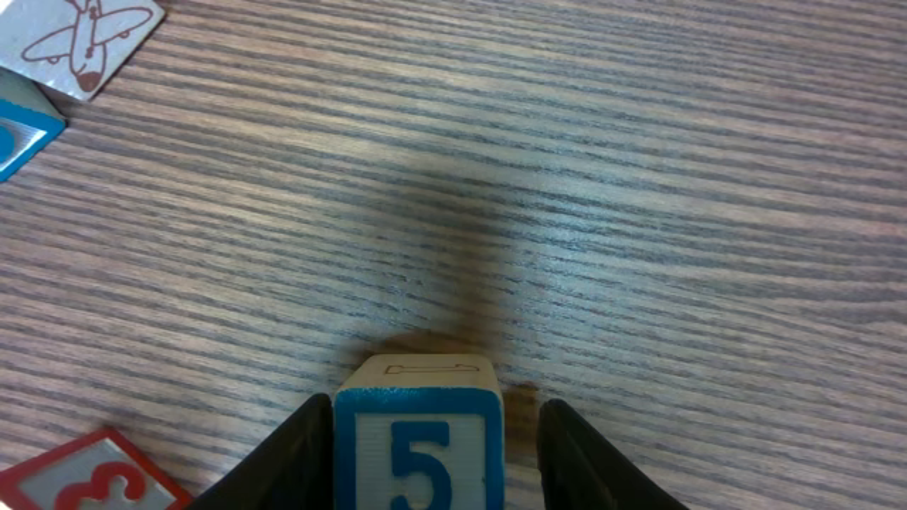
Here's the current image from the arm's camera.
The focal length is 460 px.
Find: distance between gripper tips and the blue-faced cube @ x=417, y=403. That's about 20 mm.
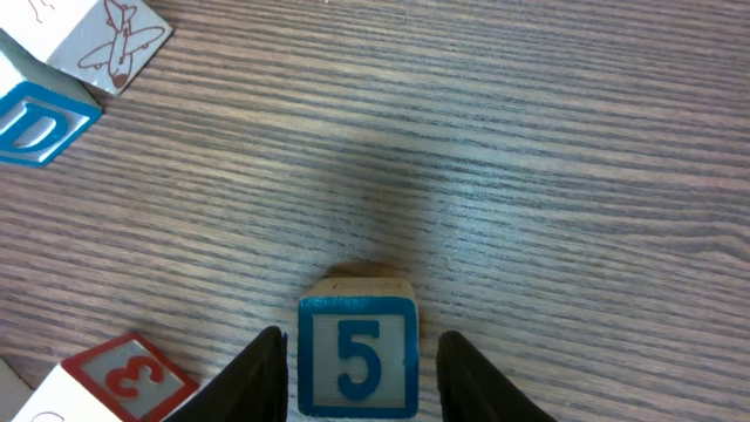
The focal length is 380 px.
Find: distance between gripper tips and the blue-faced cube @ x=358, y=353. That's about 7 mm.
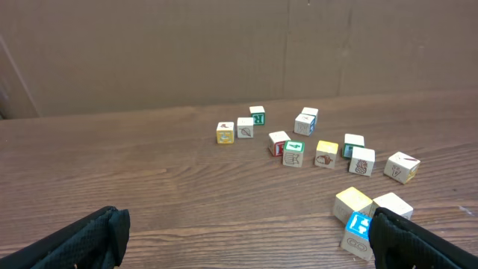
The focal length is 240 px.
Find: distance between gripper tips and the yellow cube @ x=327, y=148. That's about 313 mm.
